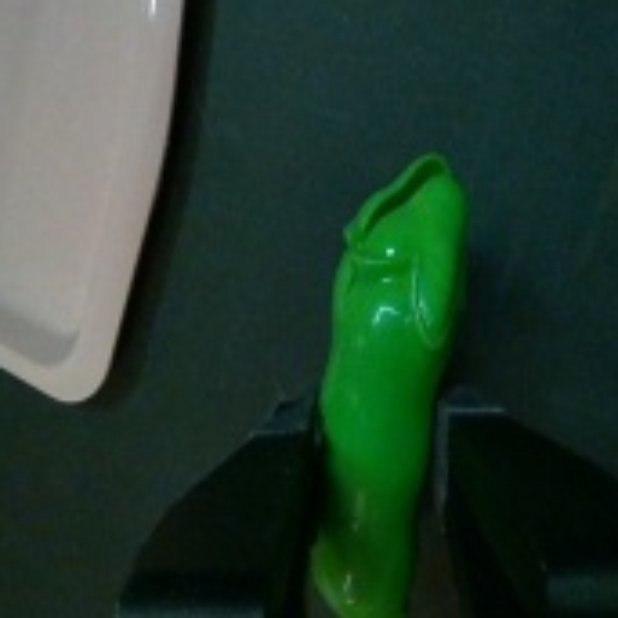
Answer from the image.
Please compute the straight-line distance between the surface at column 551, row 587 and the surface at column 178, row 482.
Around 14.5 centimetres.
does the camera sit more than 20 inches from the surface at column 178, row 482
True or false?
false
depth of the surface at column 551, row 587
Roughly 6.9 centimetres from the viewpoint.
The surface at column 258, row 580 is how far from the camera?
7.2 centimetres.
